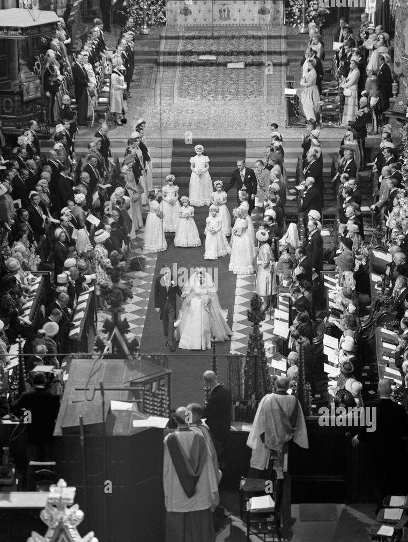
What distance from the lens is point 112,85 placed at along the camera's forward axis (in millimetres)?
37291

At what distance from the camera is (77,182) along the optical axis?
111ft

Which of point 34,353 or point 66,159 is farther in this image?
point 66,159

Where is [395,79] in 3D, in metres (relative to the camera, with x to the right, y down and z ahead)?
(3.35, -3.34, 37.95)

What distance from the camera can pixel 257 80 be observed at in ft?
125

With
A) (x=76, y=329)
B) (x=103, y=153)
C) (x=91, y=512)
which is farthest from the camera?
(x=103, y=153)

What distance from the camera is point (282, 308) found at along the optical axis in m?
31.1

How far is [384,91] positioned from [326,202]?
354 centimetres

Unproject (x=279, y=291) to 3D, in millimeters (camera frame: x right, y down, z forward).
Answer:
(1095, 305, 31554)

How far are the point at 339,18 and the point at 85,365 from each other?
1724 cm

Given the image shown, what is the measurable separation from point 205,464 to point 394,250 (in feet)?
25.5

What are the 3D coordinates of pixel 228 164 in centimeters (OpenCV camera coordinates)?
(41, -175, 3556)

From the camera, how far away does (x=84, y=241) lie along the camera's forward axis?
3181 centimetres

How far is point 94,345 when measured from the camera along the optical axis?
29.1 meters

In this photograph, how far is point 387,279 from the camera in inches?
1178

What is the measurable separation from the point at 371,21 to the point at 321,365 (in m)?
13.0

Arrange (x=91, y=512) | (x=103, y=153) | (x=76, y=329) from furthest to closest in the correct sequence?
(x=103, y=153) > (x=76, y=329) > (x=91, y=512)

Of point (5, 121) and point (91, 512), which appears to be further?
point (5, 121)

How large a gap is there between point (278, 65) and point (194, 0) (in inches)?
81.1

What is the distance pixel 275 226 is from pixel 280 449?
8.79 metres

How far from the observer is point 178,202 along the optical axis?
33.8 m

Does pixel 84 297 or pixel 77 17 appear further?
pixel 77 17

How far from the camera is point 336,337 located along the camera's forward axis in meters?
28.5
